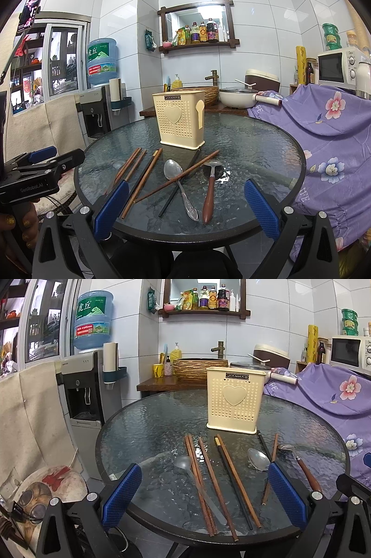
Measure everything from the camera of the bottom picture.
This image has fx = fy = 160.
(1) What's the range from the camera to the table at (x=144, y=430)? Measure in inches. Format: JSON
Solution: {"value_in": 15.7}
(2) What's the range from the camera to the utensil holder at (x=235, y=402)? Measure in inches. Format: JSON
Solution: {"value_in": 14.6}
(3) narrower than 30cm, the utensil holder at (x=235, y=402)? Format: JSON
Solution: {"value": true}
